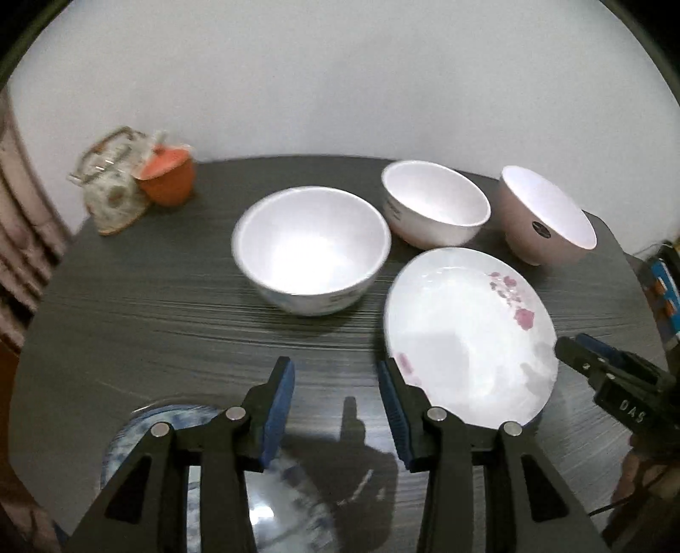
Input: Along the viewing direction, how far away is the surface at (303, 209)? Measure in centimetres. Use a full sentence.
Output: The surface at (303, 209) appears at a camera distance of 22.1 centimetres.
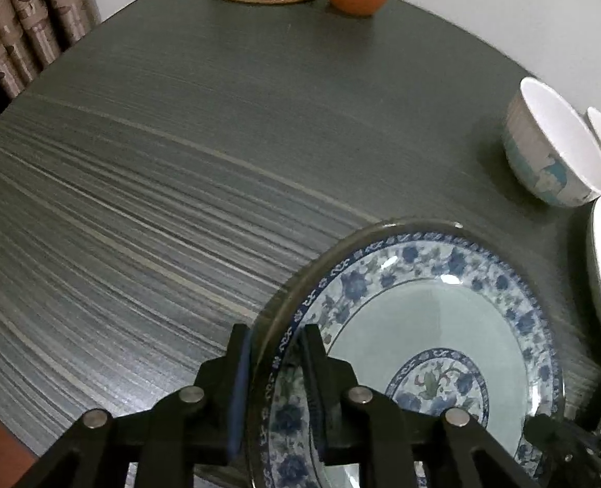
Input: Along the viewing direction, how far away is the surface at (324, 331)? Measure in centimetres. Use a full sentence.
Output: The surface at (324, 331) appears at a camera distance of 13.5 centimetres.
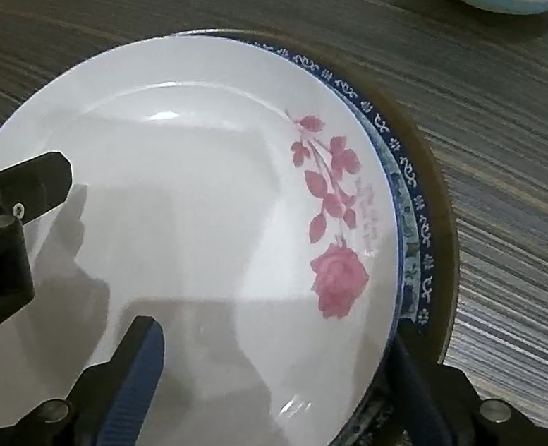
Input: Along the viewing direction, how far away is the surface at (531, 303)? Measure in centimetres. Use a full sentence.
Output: The surface at (531, 303) appears at a camera distance of 14.4 centimetres.
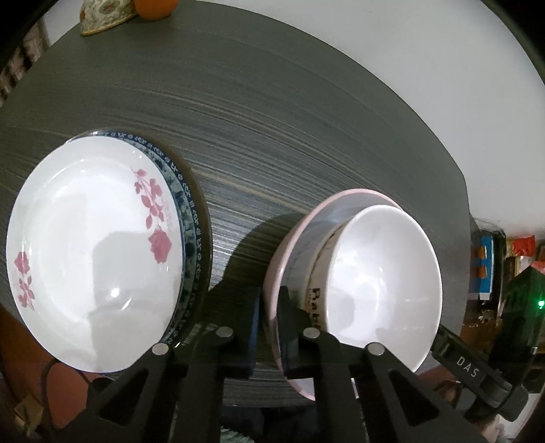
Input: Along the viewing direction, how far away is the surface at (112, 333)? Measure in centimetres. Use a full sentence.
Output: The surface at (112, 333) appears at a camera distance of 11.9 centimetres.
